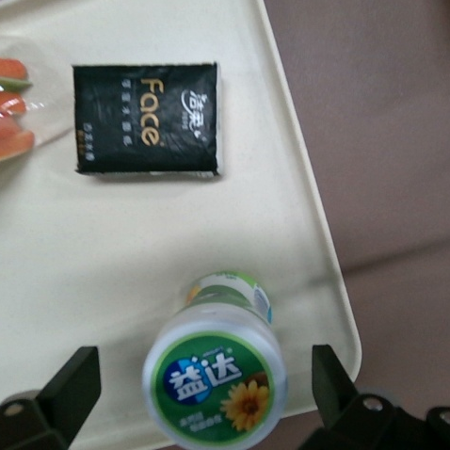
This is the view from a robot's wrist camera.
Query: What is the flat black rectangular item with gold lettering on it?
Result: A pack of tissues
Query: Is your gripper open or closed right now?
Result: My gripper is open.
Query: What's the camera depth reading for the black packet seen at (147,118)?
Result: 176 mm.
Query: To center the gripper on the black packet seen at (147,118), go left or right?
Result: Left.
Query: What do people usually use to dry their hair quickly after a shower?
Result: A hair dryer
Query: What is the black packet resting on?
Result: The black packet is resting on an off-white tray.
